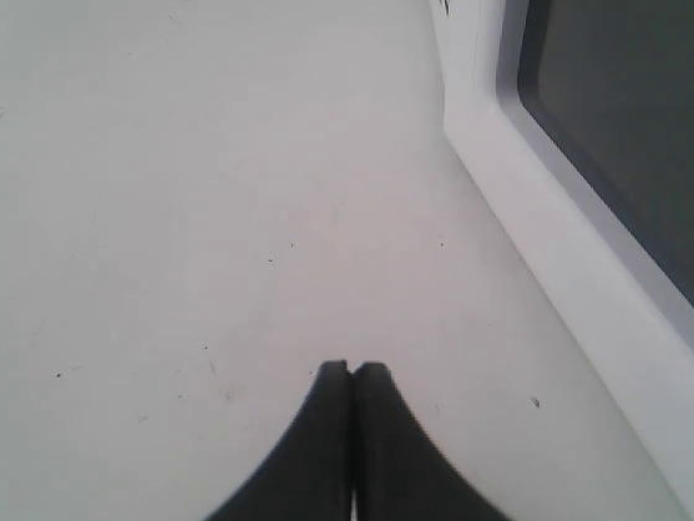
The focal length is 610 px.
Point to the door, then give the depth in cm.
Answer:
(622,160), 22.0 cm

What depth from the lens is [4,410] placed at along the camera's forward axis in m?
0.267

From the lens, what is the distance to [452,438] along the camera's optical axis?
247 millimetres

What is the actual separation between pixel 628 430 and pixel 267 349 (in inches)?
6.06

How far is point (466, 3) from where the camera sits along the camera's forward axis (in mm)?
304

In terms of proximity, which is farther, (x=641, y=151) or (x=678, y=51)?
(x=641, y=151)

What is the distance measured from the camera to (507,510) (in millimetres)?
226

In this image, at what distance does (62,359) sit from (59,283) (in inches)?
2.03

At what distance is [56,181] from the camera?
38.2 cm

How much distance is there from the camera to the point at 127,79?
468 millimetres

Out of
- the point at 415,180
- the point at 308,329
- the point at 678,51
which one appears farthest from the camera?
the point at 415,180

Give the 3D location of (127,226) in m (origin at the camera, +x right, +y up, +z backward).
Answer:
(-0.124, 0.020, -0.348)

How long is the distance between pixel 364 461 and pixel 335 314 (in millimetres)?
208

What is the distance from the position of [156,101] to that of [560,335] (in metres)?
0.323

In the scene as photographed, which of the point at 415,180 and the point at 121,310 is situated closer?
the point at 121,310

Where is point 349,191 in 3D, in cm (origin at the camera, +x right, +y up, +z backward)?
(0.1, 4.1, -36.1)

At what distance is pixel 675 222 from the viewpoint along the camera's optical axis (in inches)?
7.83

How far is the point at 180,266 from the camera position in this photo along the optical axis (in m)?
0.324
